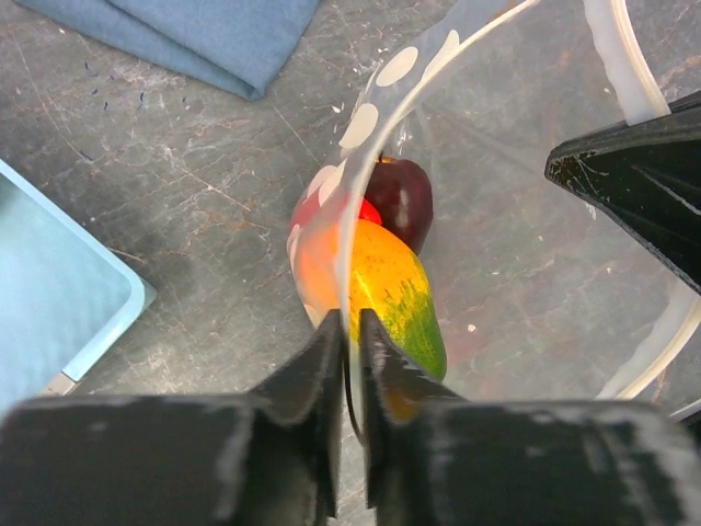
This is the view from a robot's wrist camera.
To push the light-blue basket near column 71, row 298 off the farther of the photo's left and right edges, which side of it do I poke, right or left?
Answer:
left
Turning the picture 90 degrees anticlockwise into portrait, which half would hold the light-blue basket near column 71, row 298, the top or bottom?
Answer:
bottom
